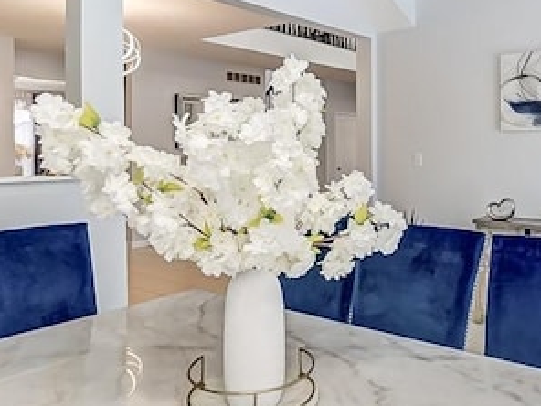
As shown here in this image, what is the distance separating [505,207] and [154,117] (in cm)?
488

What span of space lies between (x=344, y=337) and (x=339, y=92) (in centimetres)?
858

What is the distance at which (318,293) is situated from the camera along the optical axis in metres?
2.10

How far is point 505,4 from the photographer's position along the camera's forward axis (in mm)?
3914

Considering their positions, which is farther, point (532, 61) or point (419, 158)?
point (419, 158)

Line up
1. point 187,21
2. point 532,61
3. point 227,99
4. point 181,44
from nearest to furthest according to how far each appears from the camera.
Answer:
1. point 227,99
2. point 532,61
3. point 187,21
4. point 181,44

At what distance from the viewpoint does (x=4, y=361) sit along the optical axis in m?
1.60

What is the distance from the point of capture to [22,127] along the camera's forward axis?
24.9ft

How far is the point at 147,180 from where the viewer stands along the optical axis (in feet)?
3.85

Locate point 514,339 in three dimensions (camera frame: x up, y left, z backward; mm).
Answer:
(-407, -726, -1642)

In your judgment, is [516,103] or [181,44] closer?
[516,103]

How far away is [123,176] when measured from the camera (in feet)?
3.66

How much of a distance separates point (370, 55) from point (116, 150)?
3949 millimetres

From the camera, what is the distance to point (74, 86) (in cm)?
282

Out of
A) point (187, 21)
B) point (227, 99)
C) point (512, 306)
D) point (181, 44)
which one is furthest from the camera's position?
point (181, 44)

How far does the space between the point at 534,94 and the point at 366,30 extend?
4.97 feet

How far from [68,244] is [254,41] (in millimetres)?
5051

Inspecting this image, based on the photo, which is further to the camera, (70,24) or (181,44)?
(181,44)

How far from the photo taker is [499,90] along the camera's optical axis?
13.1 ft

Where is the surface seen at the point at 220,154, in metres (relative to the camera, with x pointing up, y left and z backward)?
(0.09, 0.08, -1.07)

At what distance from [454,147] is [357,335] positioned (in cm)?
305

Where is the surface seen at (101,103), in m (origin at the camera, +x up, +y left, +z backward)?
(0.47, 0.76, -2.85)

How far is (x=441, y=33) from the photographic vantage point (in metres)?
4.32
